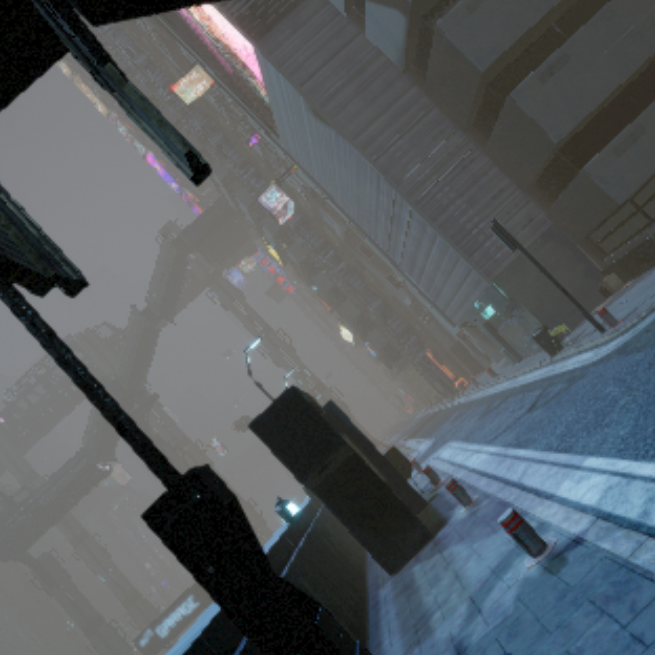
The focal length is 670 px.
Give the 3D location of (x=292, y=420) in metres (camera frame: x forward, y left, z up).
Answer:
(12.03, 0.61, -1.70)

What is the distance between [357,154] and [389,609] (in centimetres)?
1757

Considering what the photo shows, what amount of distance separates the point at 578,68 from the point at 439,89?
471 cm

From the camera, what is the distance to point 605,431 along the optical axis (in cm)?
936

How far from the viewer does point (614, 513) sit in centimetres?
672

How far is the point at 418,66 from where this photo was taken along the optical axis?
24.0 meters

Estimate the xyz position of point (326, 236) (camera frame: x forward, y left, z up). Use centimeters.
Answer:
(5165, 2, 685)

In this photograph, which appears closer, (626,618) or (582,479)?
(626,618)

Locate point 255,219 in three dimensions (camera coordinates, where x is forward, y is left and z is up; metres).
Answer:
(55.56, 5.85, 8.71)

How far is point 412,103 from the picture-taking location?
23.9 metres

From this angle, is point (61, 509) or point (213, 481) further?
point (61, 509)

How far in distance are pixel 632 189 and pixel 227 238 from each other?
53.5m

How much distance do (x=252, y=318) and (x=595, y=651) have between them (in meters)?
74.1

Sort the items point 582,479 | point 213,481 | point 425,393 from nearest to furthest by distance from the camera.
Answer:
point 213,481
point 582,479
point 425,393

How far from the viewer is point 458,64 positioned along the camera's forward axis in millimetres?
20576

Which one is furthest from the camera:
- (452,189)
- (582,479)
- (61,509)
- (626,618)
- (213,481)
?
(61,509)

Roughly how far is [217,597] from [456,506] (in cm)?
875

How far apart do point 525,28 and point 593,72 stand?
2325 millimetres

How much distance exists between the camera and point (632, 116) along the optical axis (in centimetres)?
2067

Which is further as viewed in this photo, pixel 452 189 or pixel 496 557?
pixel 452 189

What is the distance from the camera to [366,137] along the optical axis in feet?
78.2

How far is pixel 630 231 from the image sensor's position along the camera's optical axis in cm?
2049

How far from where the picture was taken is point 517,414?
16.9 metres
